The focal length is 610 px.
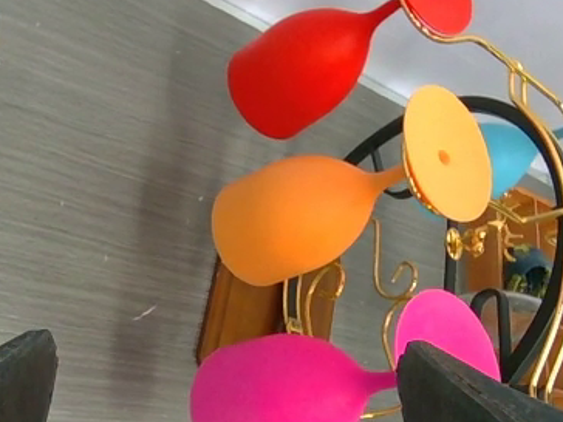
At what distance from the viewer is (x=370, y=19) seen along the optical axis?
44.9 centimetres

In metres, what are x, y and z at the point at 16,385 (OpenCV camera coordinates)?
(-0.054, 0.035, 0.116)

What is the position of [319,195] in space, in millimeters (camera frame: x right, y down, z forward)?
(23, -9, 382)

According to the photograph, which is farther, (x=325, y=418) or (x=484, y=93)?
(x=484, y=93)

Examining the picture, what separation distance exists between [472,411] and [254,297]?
0.457 m

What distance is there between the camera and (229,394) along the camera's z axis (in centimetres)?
33.9

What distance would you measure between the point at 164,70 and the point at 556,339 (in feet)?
1.332

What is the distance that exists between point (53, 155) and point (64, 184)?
25mm

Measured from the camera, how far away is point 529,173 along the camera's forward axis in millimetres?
934

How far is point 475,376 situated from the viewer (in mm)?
114

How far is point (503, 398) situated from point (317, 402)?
22.8 cm

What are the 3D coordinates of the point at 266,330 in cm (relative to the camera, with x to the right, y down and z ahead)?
(-1.4, 11.0, 55.4)

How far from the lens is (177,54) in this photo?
0.593 meters

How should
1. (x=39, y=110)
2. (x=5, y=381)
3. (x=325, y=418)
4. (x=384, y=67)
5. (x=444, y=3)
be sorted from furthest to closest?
(x=384, y=67) > (x=39, y=110) > (x=444, y=3) > (x=325, y=418) > (x=5, y=381)

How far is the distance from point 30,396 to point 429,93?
270 millimetres

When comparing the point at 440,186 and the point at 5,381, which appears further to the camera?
the point at 440,186

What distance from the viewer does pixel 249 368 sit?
1.106ft

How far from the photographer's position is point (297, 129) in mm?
502

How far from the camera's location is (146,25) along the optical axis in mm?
579

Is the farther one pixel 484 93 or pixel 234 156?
pixel 484 93

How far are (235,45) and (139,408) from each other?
0.377 m

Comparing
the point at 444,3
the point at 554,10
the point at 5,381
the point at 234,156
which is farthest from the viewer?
the point at 554,10

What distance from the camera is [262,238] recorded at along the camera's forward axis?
1.310 ft
